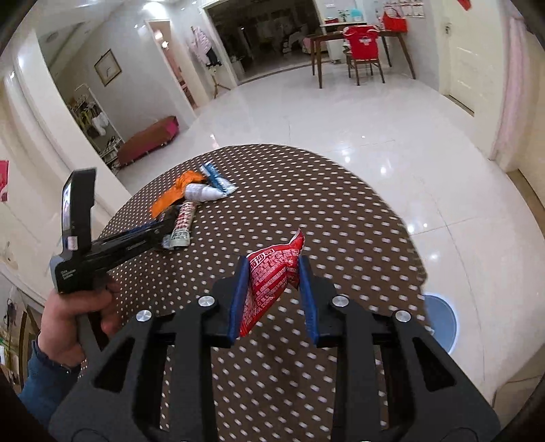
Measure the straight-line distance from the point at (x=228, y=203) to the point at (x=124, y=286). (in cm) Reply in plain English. Straight line: 19 centimeters.
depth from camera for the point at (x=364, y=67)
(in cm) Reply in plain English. Close to 249 centimeters.
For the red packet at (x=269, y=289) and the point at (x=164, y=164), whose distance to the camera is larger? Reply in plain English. My answer is the point at (x=164, y=164).
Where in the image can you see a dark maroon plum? I don't see any dark maroon plum in this image.
